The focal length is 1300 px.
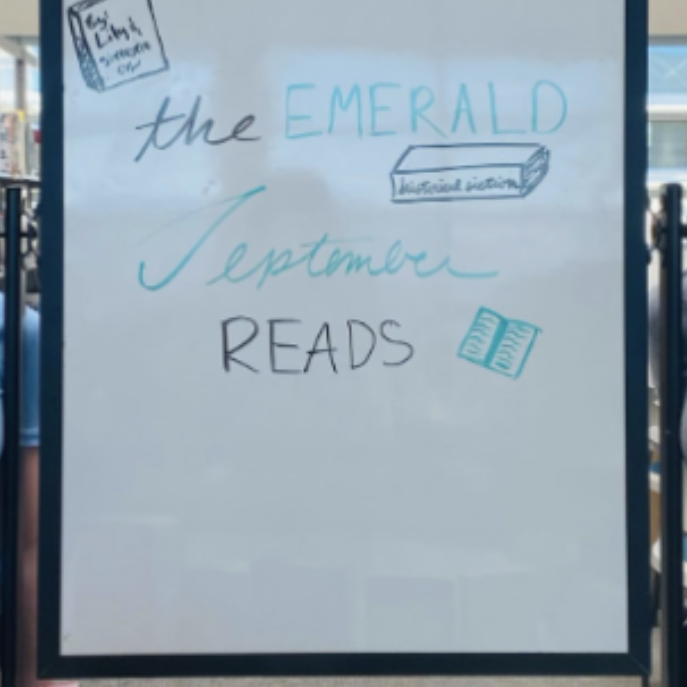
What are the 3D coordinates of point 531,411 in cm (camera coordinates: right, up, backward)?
(20, -7, -141)

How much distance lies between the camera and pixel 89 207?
4.60ft

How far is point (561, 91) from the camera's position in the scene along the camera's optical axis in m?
1.41

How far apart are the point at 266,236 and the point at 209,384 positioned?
0.17 m

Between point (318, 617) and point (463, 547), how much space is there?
18cm

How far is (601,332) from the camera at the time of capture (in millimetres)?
1410

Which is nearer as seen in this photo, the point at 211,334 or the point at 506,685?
the point at 211,334

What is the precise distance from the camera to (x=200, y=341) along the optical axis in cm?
141

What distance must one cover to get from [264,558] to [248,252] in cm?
33

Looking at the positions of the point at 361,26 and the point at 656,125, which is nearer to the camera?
the point at 361,26

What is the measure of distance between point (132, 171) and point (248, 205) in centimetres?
13

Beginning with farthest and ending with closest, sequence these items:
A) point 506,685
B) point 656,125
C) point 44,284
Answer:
1. point 656,125
2. point 506,685
3. point 44,284

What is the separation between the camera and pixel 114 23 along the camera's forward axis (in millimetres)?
1405

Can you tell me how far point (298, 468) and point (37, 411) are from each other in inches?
13.9

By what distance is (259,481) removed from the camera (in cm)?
141

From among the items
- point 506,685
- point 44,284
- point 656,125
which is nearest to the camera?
point 44,284

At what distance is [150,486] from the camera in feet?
4.62

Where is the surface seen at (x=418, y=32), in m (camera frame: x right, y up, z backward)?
(0.08, 0.33, -1.41)

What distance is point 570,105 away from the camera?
1404 mm

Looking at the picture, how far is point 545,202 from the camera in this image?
1.40m

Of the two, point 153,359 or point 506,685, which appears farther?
point 506,685

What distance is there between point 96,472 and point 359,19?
57 centimetres

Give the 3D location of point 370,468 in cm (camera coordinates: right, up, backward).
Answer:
(3, -14, -142)
